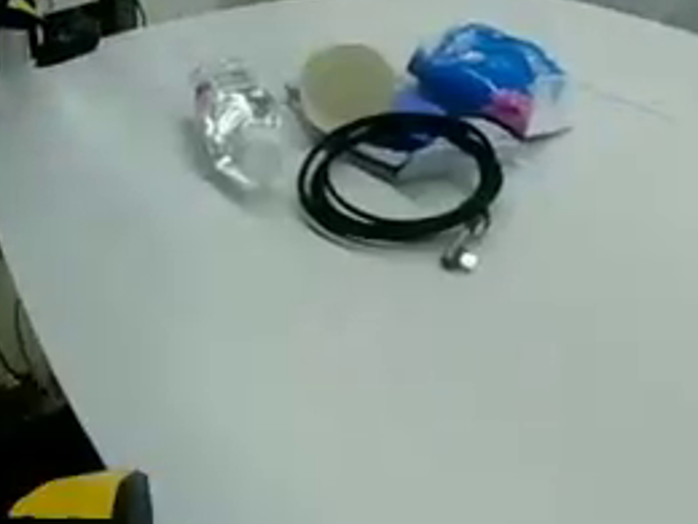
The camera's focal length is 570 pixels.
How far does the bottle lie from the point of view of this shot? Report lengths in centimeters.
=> 37.0
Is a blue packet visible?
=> yes
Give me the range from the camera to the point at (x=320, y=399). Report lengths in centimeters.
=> 24.0
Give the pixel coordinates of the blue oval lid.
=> blue oval lid not visible
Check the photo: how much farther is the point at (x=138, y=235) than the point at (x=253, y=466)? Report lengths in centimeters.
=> 13.2
